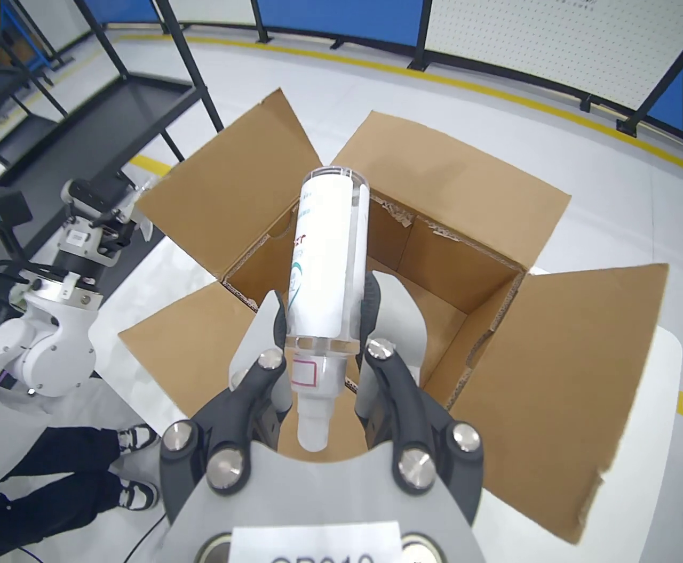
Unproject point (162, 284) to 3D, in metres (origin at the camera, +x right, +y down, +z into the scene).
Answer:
(-0.338, -0.011, 0.529)

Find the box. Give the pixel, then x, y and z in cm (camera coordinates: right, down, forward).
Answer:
[470,214], at (18.2, -9.6, 32.0)

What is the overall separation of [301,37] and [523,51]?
6.060 ft

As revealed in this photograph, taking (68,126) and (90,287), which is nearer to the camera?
(90,287)

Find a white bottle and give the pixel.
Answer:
[328, 251]

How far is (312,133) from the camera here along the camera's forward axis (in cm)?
162.2

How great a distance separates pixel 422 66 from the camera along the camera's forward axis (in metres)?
1.833

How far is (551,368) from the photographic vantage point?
0.704 ft

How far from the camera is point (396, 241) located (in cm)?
40.8

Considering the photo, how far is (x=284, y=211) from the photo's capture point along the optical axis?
0.356 meters

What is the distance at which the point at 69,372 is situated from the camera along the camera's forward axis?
311mm

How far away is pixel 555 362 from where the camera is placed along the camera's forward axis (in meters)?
0.215

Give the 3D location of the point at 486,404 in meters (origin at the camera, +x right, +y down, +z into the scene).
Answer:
(0.151, 0.108, 0.242)

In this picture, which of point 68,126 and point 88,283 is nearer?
point 88,283

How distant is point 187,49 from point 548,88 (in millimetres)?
2271

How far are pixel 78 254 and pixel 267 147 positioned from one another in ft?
0.882

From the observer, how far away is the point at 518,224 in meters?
0.307

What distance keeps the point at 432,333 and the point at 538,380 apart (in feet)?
0.716

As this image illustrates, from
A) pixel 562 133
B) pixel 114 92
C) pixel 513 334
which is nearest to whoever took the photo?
pixel 513 334
